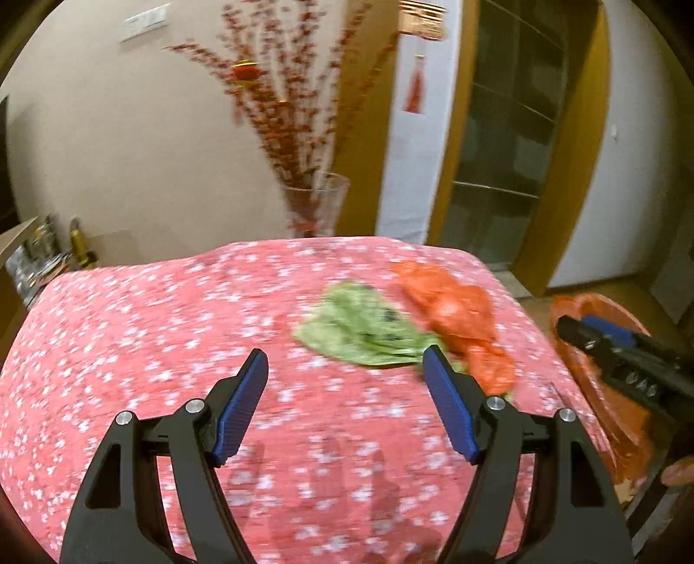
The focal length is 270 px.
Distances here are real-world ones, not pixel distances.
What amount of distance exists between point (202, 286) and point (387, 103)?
2.259 feet

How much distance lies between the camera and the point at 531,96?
0.88 m

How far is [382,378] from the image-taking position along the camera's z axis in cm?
19.9

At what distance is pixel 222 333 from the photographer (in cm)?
21.7

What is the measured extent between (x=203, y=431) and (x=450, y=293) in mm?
222

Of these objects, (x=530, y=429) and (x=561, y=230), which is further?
(x=561, y=230)

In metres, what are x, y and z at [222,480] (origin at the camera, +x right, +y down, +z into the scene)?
(-0.078, 0.125, 0.120)

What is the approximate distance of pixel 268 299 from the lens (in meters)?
0.26

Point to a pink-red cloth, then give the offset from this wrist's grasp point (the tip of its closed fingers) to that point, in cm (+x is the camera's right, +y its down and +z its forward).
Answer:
[174,329], offset (-16.0, 0.9, 8.1)

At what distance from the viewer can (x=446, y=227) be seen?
4.311ft

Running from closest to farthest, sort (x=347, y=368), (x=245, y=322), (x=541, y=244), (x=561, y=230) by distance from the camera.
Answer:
1. (x=347, y=368)
2. (x=245, y=322)
3. (x=561, y=230)
4. (x=541, y=244)

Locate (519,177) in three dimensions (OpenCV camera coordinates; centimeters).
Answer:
(97.4, -58.6, 118.9)

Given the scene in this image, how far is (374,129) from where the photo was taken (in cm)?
67.8

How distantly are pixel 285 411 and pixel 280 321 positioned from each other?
0.289 ft

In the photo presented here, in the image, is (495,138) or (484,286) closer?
(484,286)

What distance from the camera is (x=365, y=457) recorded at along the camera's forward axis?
0.485 ft

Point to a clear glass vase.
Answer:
(320,203)

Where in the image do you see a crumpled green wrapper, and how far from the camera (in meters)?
[360, 329], 0.224 meters

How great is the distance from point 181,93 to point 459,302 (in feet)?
2.73

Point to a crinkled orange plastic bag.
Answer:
[452,307]

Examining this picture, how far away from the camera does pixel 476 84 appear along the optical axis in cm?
84.6
